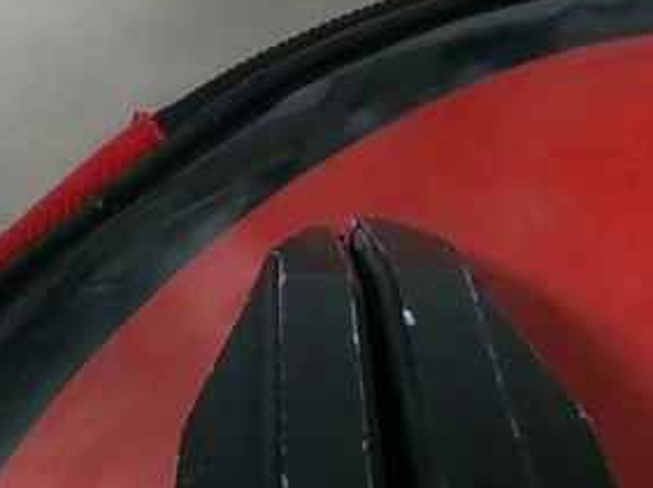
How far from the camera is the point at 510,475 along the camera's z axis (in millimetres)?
66

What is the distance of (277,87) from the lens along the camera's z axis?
4.36 inches

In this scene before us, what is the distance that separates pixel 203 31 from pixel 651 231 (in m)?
0.07

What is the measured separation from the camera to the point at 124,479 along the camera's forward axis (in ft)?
0.31

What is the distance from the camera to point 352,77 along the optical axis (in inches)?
4.44

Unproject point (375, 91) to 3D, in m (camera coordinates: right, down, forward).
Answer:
(0.006, -0.019, 0.113)

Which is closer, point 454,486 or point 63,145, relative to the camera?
point 454,486

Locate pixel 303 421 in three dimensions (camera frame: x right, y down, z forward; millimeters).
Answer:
(-2, 13, 69)

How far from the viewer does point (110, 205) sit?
10.5cm

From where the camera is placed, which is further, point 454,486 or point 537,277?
point 537,277

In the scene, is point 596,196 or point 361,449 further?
point 596,196

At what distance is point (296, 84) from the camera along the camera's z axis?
111 mm

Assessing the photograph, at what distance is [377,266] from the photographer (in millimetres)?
88

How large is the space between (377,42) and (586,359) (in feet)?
0.14

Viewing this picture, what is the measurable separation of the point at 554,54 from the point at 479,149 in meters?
0.02

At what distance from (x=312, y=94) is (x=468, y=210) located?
23 millimetres

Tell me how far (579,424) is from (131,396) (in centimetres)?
4.8

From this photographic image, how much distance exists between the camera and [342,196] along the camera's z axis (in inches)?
4.31

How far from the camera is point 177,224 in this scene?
10.6cm

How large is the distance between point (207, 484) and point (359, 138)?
57 millimetres

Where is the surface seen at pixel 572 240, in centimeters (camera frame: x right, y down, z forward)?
(2.8, -0.1, 10.9)
